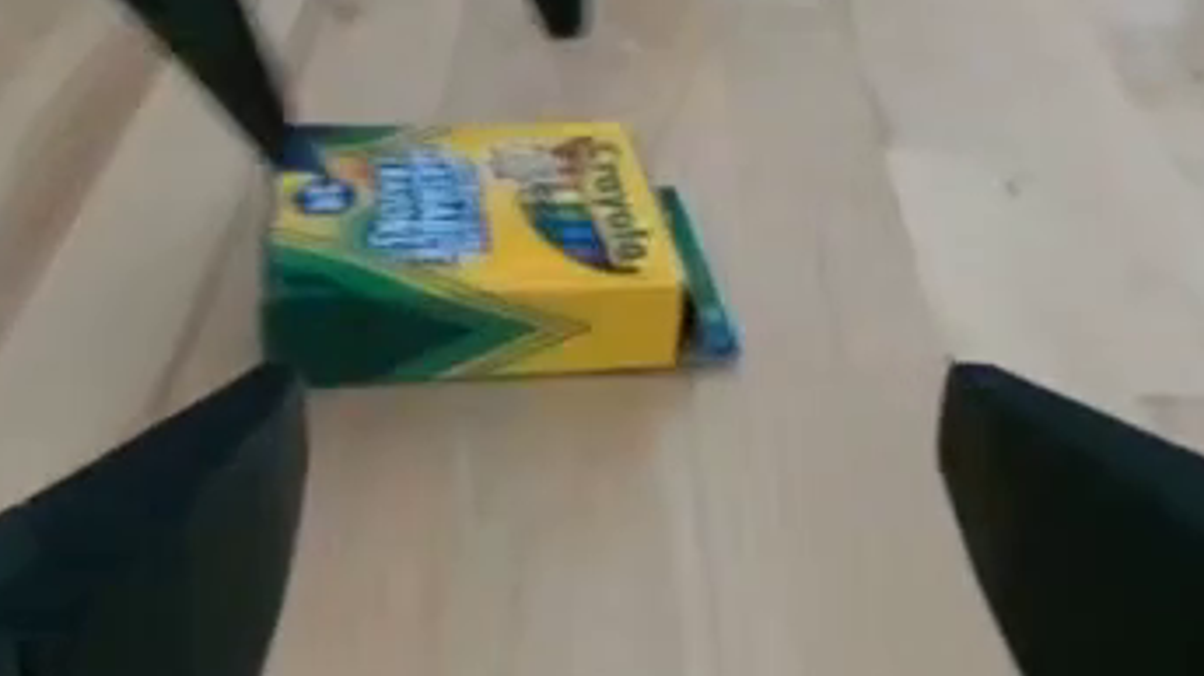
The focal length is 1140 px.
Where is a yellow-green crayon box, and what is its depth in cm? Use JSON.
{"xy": [474, 257], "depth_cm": 26.3}
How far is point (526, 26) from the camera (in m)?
0.403
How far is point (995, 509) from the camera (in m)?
0.096
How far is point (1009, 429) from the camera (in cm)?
9.3
